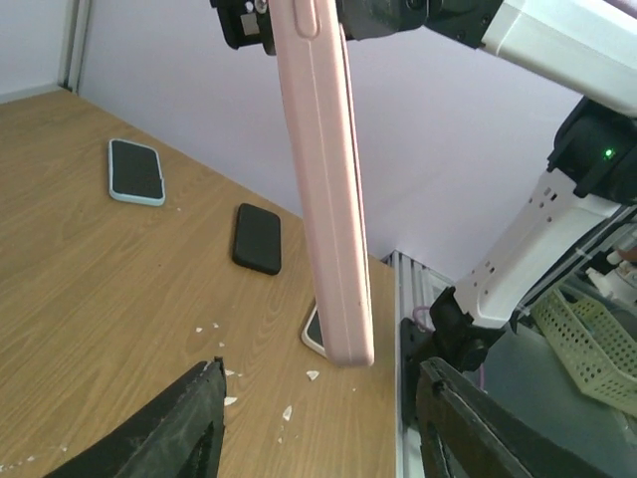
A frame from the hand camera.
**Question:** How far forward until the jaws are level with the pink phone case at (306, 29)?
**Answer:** The pink phone case at (306, 29): 0.010 m.

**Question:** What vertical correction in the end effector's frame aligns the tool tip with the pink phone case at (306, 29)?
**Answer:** Move the gripper 0.077 m up.

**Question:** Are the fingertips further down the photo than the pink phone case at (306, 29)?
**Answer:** Yes.

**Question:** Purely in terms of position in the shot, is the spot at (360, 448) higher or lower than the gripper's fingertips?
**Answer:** The spot at (360, 448) is lower in the shot.

